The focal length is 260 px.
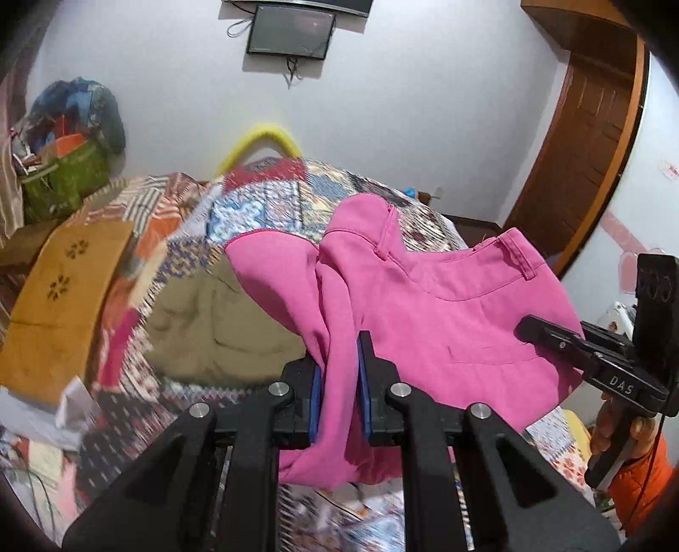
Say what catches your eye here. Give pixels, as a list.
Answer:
- door (594, 140)
- green box (63, 182)
- pink pants (441, 314)
- tan wooden panel (63, 297)

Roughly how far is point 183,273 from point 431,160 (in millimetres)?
1681

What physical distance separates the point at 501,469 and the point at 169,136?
162.2cm

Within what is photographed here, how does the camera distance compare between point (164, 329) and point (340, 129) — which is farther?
point (340, 129)

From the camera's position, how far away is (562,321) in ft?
0.468

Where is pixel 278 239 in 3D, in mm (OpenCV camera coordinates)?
(-35, -19, 143)

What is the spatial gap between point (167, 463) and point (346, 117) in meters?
1.552

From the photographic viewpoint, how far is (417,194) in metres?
1.013

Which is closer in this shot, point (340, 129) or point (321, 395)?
point (321, 395)

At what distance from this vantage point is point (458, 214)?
2.031 m

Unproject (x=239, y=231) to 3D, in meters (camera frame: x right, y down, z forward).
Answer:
(-0.213, -0.089, 0.518)

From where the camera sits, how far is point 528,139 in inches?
61.52

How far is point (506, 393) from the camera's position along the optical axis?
5.28 inches

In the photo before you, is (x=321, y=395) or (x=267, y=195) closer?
(x=321, y=395)

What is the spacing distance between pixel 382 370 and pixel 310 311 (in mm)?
38

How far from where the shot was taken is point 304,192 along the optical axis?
618mm

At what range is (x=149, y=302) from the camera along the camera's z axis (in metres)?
0.359

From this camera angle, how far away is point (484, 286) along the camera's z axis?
0.630ft
